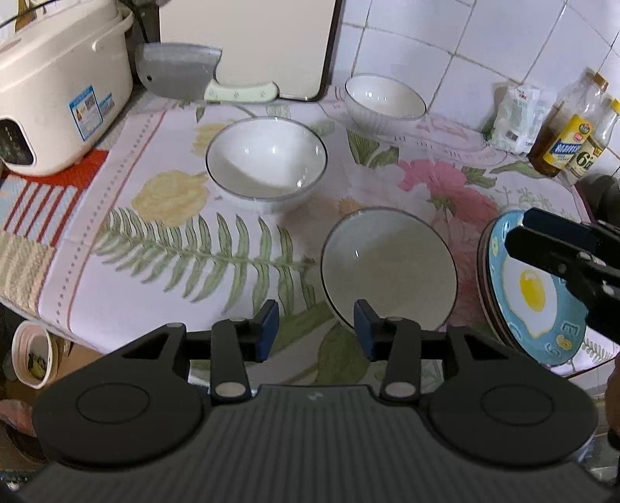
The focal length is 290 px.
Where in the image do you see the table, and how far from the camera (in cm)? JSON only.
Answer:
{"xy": [128, 293], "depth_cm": 24.1}

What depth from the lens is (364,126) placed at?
0.373 meters

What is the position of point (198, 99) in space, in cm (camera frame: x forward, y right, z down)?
(39.2, -17.9, -21.9)

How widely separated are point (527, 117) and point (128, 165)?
0.647m

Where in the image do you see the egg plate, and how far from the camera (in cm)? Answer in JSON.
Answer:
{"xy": [538, 298], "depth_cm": 27.2}

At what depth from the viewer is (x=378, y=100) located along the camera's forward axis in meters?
0.398

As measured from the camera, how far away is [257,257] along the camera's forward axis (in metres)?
0.281

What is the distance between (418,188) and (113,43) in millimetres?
476

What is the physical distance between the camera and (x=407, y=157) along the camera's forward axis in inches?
15.20

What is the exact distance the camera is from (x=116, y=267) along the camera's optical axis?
25.2 centimetres

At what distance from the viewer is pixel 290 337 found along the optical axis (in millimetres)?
246

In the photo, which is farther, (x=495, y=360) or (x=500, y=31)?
(x=500, y=31)

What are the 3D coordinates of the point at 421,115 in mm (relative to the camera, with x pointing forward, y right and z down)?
(351, 149, -170)

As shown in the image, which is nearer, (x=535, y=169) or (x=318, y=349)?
(x=318, y=349)

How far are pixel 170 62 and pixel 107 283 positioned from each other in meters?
0.341

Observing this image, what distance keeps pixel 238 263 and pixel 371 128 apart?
0.819 ft

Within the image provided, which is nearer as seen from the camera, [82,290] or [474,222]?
[82,290]

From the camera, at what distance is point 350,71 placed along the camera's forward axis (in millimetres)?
424

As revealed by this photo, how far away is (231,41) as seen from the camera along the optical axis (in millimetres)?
341
